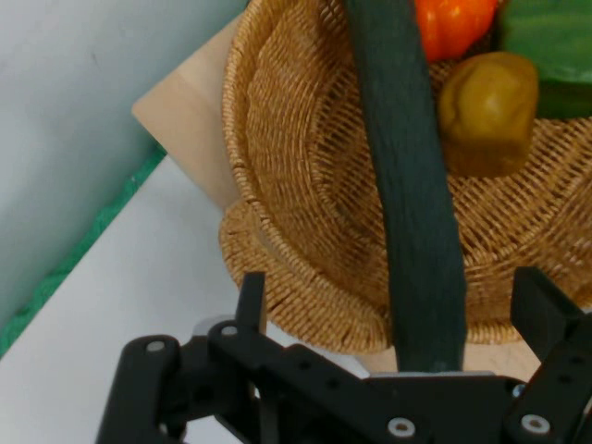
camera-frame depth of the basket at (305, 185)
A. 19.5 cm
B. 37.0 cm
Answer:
B. 37.0 cm
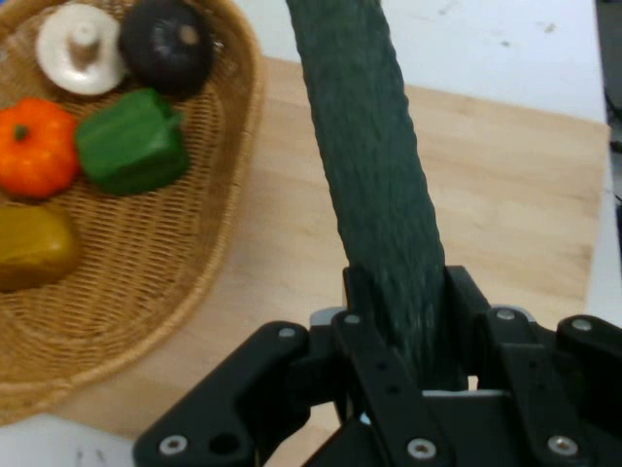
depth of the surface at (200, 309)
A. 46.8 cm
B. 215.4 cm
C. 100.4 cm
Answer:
A. 46.8 cm
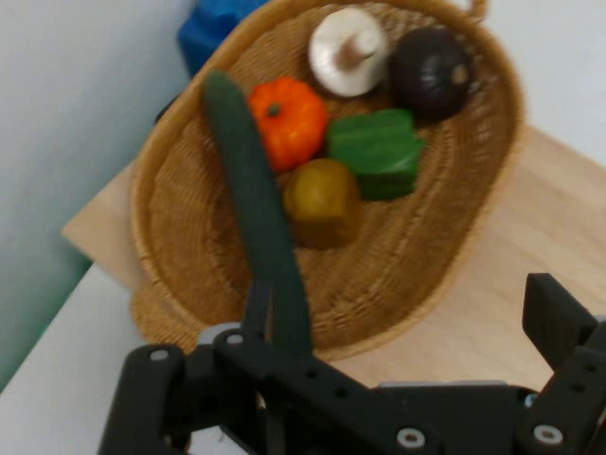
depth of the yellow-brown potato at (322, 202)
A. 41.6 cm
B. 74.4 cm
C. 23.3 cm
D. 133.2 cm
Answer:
A. 41.6 cm
